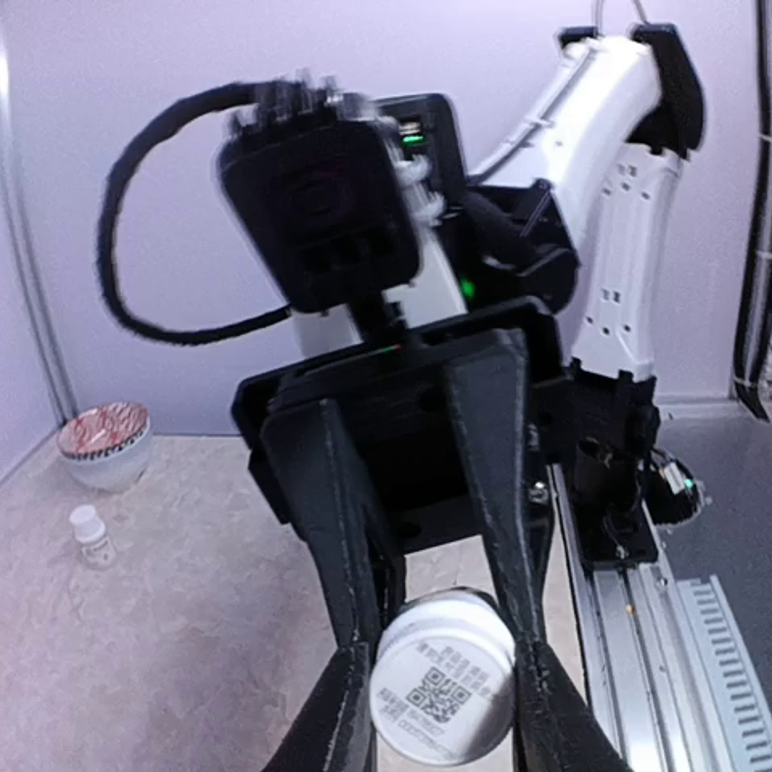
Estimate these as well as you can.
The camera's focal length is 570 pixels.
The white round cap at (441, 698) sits 1.2cm from the gripper's fingertips.
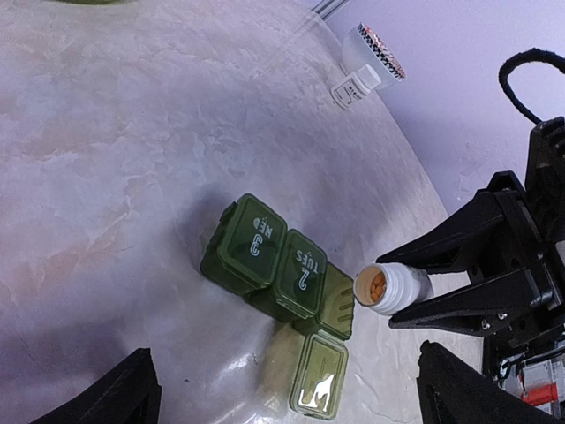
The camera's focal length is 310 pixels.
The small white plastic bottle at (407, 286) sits 8.2cm from the gripper's fingertips.
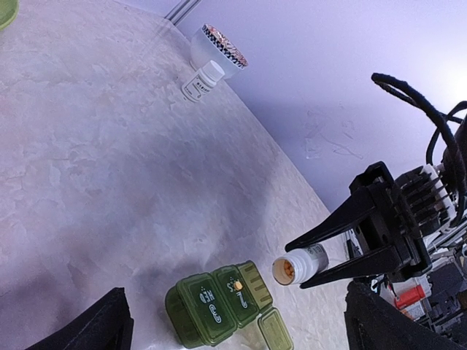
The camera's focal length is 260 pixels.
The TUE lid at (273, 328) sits 10.2cm from the gripper's fingertips.
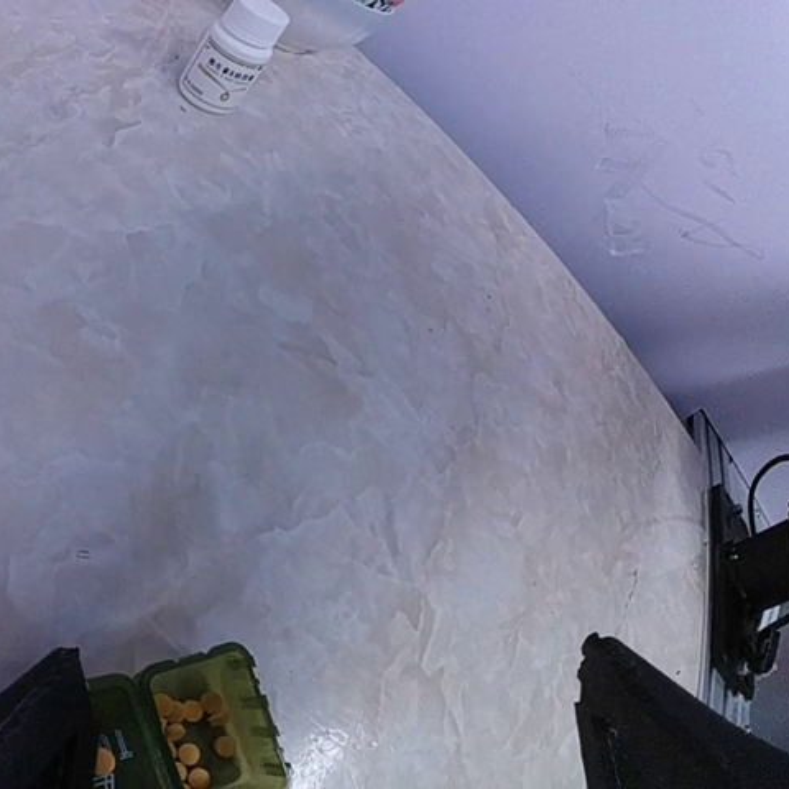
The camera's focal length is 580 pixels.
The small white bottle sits 25.6cm from the gripper's fingertips.
